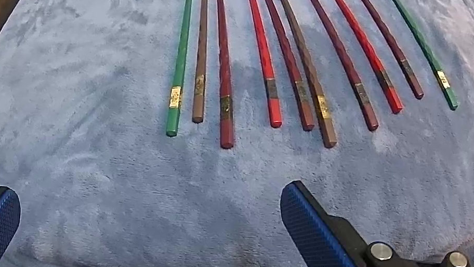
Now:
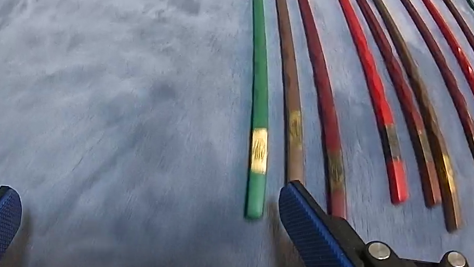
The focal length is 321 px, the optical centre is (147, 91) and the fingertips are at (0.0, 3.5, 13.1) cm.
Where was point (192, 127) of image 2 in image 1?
[137, 89]
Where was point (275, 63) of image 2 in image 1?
[193, 49]
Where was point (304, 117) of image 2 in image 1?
[207, 78]
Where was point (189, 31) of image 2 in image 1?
[140, 35]
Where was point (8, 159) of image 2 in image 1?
[30, 118]
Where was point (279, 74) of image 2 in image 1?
[195, 55]
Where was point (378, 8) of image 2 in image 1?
[283, 4]
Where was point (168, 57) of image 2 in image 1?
[125, 51]
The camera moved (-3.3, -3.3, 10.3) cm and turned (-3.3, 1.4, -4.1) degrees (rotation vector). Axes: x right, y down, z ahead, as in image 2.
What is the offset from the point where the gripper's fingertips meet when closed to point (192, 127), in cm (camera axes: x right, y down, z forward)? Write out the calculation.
In image 1: (137, 89)
Lens distortion: small
Without the rotation = (137, 89) rotated by (3.3, -1.4, 4.1) degrees = (130, 69)
Shift in x = 130 - 192 = -62 px
Pixels from centre = 130 - 147 = -17 px
Depth = (focal length * move right - pixels from centre * move ahead) / shift = (321 * (-3.3) - (-17) * 10.3) / (-62) = (-1059.3 - (-175.1)) / (-62) = -884.2 / (-62) = 14.3 cm
Right of the camera = (x - centre x) * depth / focal length = (192 - 147) * 14.3 / 321 = 2.0 cm
Down from the camera = (y - centre y) * depth / focal length = (127 - 91) * 14.3 / 321 = 1.6 cm
From the fingertips = (right, down, depth) - fingertips = (2.0, 1.6, 14.3) - (0.0, 3.5, 13.1) = (2.0, -1.9, 1.2) cm
Between the fingers? no
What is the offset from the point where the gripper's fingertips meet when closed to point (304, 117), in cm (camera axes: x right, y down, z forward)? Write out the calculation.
In image 1: (207, 78)
Lens distortion: too large to triangulate
Depth by eye: about 14.2 cm
Right of the camera: about 7.6 cm
Down from the camera: about 1.2 cm
From the fingertips = (right, down, depth) - fingertips = (7.6, 1.2, 14.2) - (0.0, 3.5, 13.1) = (7.6, -2.3, 1.1) cm
Between the fingers? no
